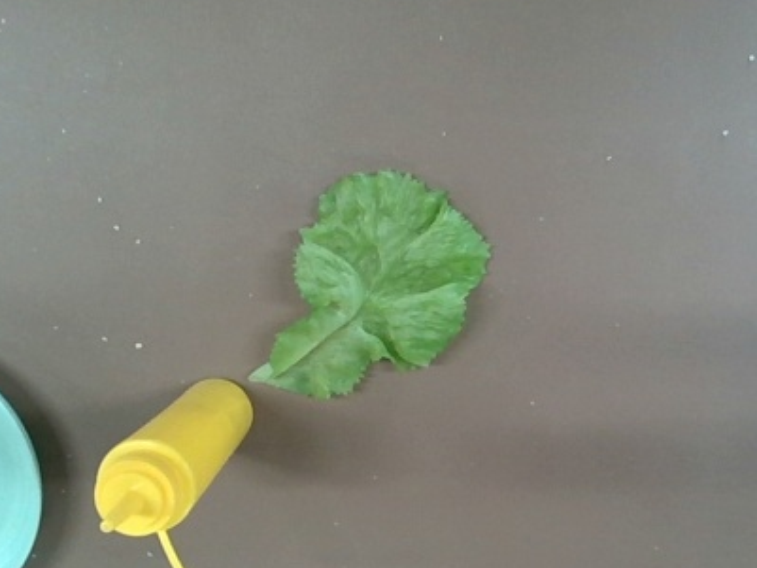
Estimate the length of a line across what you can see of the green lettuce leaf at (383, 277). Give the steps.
Real size ≈ 14.4 cm
Opposite edges: (343, 394), (418, 180)
Size in pixels = √((418 - 343)² + (394 - 180)²) = 227 px
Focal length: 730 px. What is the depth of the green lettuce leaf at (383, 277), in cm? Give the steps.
Distance = focal length × real size / size in pixels = 730 × 14.4 / 227 = 46.3 cm
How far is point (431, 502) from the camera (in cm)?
49.6
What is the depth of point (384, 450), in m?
0.490
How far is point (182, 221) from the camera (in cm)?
46.3
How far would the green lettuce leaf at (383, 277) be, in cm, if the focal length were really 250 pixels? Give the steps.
Distance = focal length × real size / size in pixels = 250 × 14.4 / 227 = 15.9 cm
